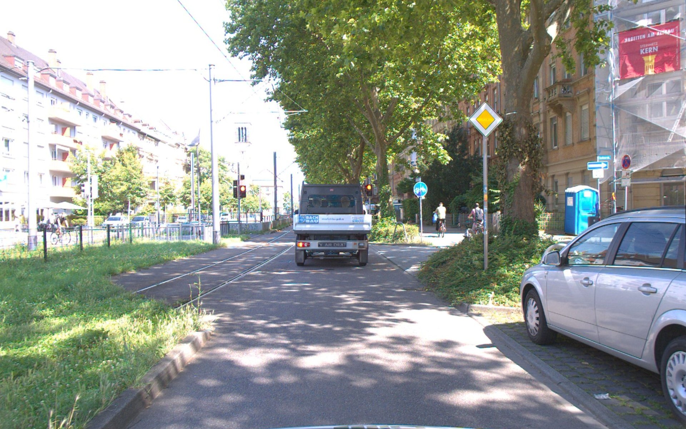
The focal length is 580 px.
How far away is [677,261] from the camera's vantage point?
430cm

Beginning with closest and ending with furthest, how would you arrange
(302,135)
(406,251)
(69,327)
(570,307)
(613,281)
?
(613,281)
(570,307)
(69,327)
(406,251)
(302,135)

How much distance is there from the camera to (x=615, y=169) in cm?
2679

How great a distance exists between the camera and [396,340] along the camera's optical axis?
677 cm

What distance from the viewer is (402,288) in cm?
1148

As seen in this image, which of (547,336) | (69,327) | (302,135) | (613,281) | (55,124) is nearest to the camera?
(613,281)

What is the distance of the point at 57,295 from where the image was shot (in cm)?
964

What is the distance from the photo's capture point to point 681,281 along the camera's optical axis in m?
4.18

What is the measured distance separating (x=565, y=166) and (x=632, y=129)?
8354 mm

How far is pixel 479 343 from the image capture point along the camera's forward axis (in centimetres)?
671

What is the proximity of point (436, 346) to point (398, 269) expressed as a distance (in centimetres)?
875

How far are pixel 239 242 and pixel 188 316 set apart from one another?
862 inches

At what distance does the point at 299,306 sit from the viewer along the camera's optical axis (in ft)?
30.4

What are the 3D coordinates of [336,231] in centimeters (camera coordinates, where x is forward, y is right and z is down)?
(1503, -31, 52)

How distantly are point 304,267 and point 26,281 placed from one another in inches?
263

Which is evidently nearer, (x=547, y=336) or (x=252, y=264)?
(x=547, y=336)

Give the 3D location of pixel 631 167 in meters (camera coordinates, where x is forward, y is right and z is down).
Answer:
(28.66, 14.07, -2.05)

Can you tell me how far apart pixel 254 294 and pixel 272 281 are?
1.85m

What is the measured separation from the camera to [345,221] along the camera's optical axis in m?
15.0

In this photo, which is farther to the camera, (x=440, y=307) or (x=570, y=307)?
(x=440, y=307)

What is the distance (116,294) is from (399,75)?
832 centimetres

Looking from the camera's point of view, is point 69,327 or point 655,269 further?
point 69,327

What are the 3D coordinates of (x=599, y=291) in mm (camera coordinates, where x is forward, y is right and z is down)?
(5212, 2266, 689)
